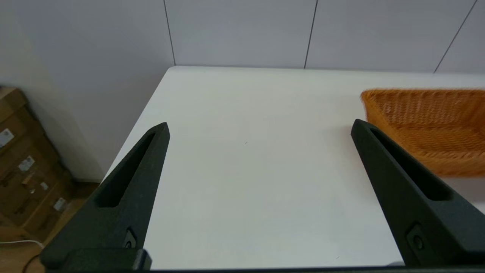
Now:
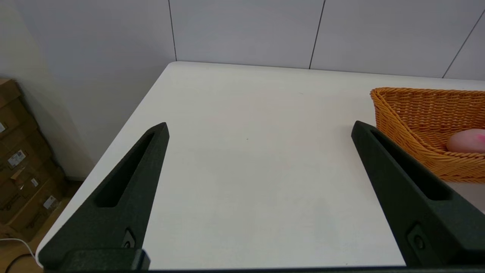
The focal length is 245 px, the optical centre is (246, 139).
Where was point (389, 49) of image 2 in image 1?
[381, 47]
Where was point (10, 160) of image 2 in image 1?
[20, 166]
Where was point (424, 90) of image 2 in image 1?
[412, 91]
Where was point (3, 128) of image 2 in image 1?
[12, 136]
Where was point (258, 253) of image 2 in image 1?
[257, 251]
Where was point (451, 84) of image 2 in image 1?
[442, 79]
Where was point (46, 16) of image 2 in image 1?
[47, 28]
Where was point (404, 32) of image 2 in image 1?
[395, 30]
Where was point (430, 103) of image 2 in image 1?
[418, 103]
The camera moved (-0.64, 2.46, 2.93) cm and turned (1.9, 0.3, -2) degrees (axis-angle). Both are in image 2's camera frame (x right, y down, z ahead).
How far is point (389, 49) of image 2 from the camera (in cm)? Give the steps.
Match in image 1: (381, 47)
Lens distortion: small
With the camera's turn undone = (381, 47) rotated by (-1.9, -0.3, 2) degrees = (381, 61)
Disparity in y = 61 - 49 = 12 px
Pixels from centre = 61 - 139 = -78 px
Depth = (focal length * move down - pixels from centre * move ahead) / disparity = (245 * 2.46 - (-78) * 2.93) / 12 = (602.7 - (-228.54)) / 12 = 831.24 / 12 = 69.3 cm
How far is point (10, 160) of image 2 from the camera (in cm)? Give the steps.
Match in image 1: (20, 166)
Lens distortion: small
With the camera's turn undone = (20, 166) rotated by (-1.9, -0.3, 2) degrees = (16, 166)
Disparity in x = 16 - 10 = 6 px, too small to triangulate
Depth by eye ~ 84.4 cm
